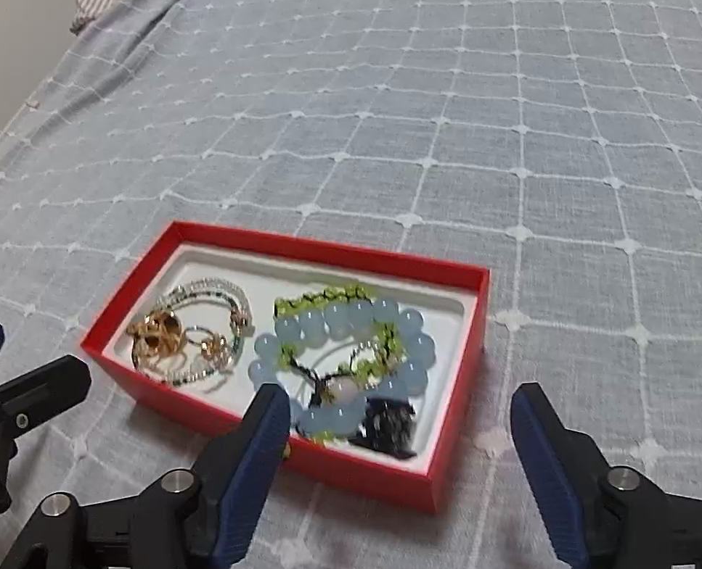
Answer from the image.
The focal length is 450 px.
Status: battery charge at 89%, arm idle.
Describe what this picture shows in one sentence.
An open red box with a white interior holds beaded bracelets and other jewelry on a grey cloth with a white grid pattern, with dark gripper fingers in the foreground.
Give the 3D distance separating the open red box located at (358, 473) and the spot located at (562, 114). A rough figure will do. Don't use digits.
Three hundred eighty millimetres.
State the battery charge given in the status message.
The battery charge is 89%.
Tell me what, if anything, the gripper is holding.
Nothing
